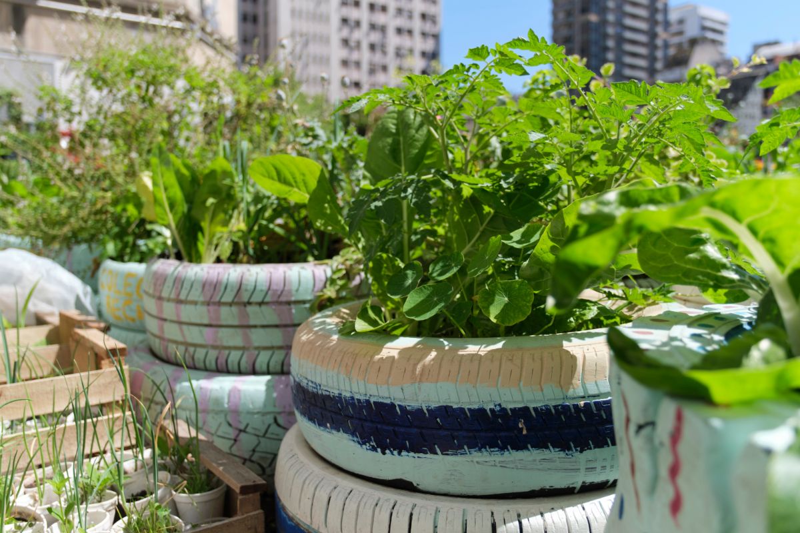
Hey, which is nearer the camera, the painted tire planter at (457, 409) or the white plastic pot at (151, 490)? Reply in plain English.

The painted tire planter is nearer the lens.

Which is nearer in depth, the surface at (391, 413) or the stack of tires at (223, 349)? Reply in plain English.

It looks like the surface at (391, 413) is nearer.

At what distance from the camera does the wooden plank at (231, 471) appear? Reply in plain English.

Depth: 1.76 m.

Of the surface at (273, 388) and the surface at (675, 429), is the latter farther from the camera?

no

